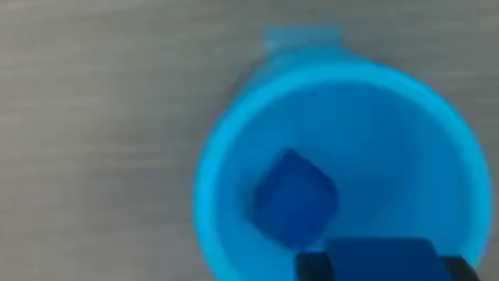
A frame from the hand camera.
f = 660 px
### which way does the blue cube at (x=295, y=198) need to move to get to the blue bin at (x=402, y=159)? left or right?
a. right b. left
a

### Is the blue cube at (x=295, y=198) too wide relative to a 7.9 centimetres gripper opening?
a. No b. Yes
a

